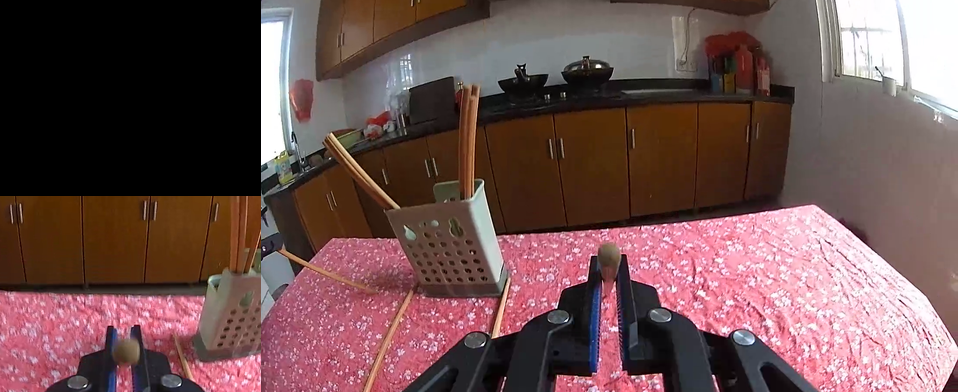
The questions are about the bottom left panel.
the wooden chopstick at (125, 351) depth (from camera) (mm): 90
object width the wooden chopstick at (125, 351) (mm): 10
